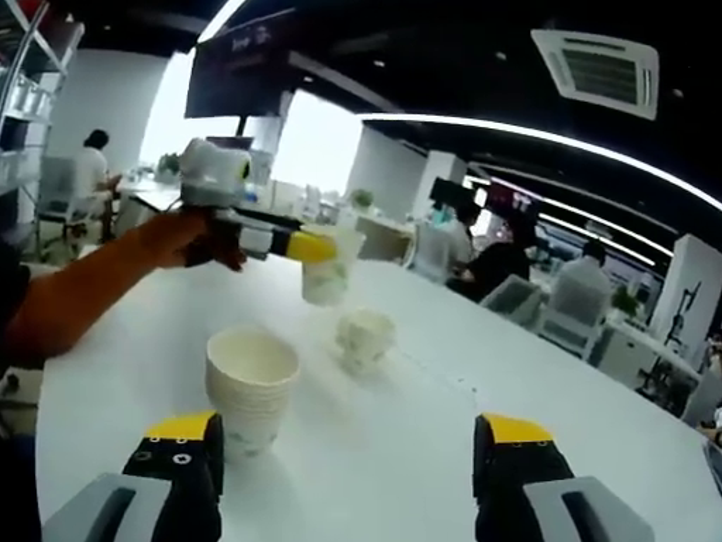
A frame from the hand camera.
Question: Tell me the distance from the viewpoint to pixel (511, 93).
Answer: 284.0 centimetres

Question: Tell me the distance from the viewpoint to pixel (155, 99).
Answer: 317.6 centimetres

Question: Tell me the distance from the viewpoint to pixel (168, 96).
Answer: 330.7 centimetres

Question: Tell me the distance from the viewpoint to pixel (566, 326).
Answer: 189.0 centimetres

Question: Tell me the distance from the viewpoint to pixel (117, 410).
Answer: 20.5 centimetres

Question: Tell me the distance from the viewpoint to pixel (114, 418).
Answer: 19.4 centimetres

